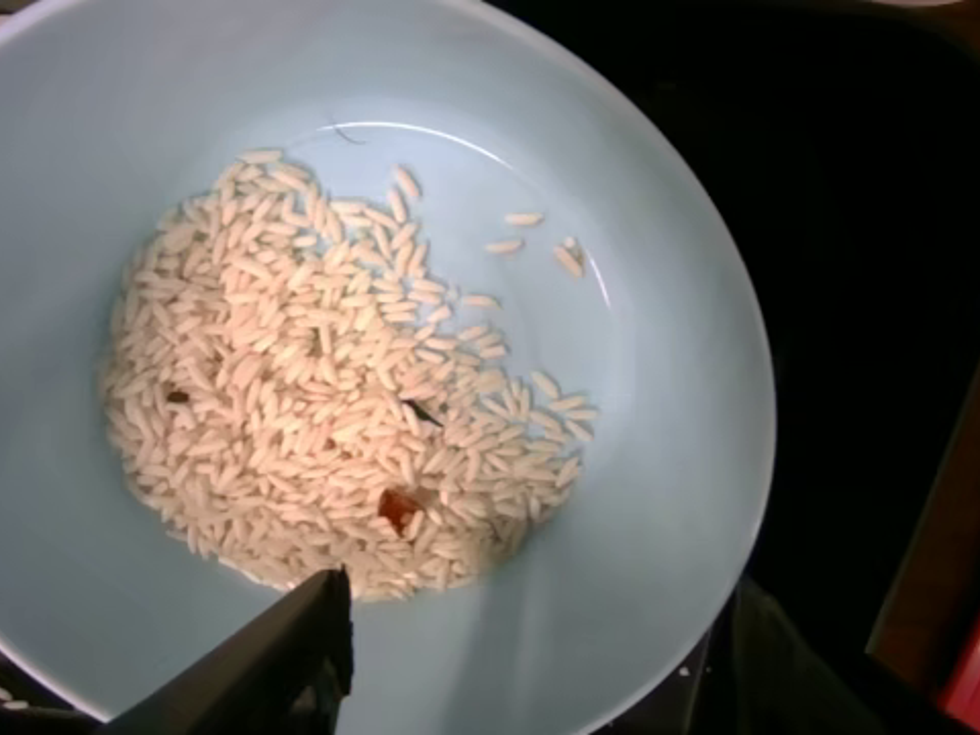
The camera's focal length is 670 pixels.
Gripper direction (vertical, image) to get closer to the round pale blue bowl at (88, 119): up.
With the camera unmoved, the horizontal direction the round pale blue bowl at (88, 119) must move in to be centred is right.
